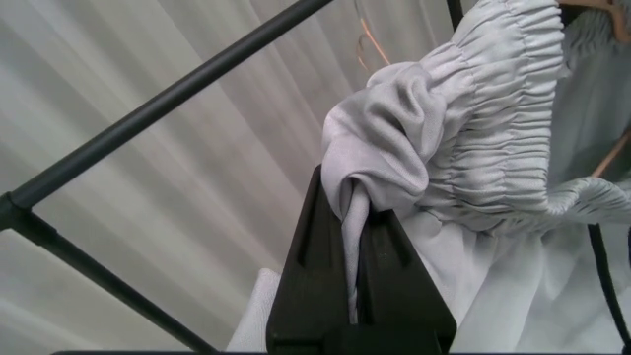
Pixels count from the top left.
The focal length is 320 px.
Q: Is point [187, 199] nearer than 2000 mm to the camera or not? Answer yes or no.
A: yes
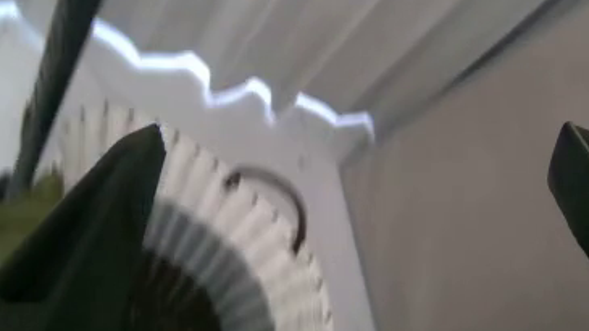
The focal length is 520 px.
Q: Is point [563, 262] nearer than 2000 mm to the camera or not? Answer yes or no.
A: yes
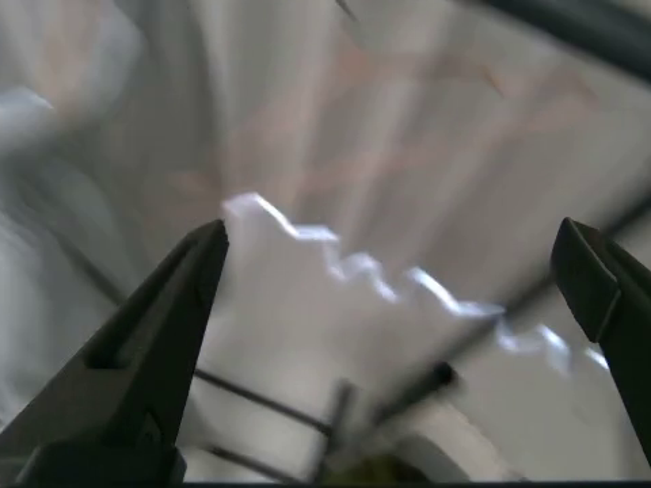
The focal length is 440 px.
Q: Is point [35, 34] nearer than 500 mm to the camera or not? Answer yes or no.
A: no
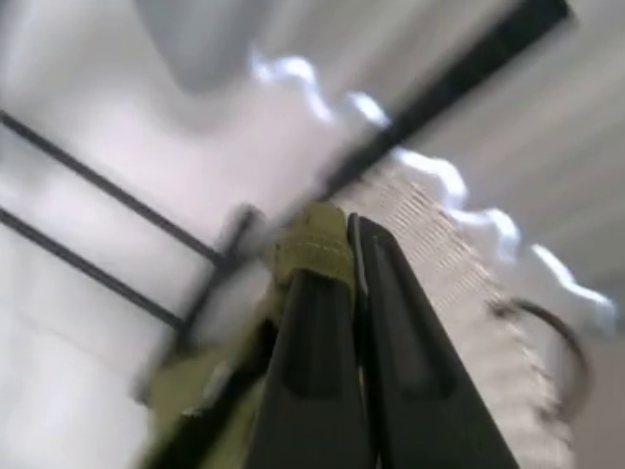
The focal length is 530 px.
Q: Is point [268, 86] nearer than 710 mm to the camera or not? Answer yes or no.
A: no
